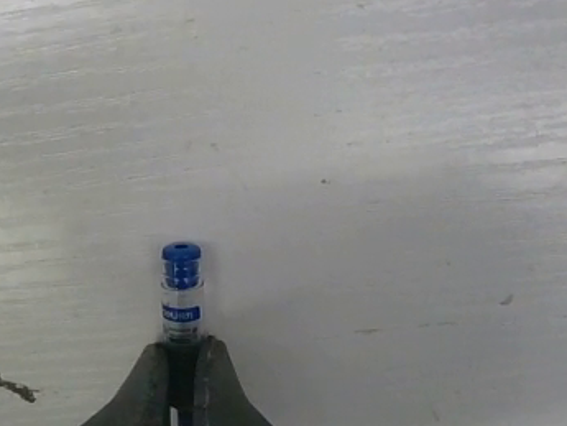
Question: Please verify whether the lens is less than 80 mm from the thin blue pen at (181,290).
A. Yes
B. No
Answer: B. No

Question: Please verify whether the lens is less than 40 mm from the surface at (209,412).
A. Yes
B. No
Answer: B. No

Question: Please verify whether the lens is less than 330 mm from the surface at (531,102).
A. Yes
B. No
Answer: A. Yes

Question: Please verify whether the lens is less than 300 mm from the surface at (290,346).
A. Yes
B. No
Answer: A. Yes

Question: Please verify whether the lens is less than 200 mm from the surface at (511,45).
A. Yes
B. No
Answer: A. Yes

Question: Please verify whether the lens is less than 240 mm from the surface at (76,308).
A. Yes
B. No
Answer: A. Yes

